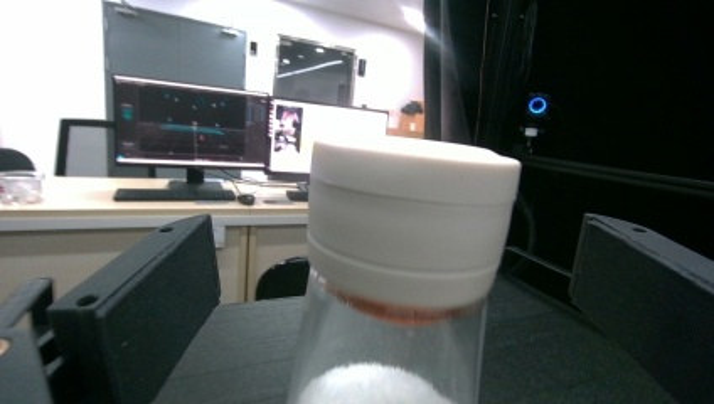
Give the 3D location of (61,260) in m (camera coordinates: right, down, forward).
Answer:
(-0.876, 0.174, 1.080)

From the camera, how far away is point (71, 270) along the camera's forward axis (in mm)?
1094

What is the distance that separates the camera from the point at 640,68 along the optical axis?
1071 mm

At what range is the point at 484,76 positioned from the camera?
1504mm

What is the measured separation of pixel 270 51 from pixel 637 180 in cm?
330.1

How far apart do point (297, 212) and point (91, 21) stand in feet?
9.43

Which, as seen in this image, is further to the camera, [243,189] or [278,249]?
[243,189]

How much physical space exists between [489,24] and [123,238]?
5.157ft

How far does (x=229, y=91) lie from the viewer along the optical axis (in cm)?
152.8

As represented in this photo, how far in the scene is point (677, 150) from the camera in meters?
0.96

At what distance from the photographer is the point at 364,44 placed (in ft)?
12.77

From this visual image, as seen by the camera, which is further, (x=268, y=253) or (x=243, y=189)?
(x=243, y=189)

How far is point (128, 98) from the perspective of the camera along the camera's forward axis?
1.39 m

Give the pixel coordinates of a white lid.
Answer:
(413, 209)

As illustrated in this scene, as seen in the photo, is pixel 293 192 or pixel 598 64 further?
pixel 293 192

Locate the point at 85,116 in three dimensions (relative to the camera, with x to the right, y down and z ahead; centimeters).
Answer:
(-228.2, -71.7, 305.8)

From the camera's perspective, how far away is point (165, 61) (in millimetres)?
3148

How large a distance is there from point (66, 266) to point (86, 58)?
8.846 ft
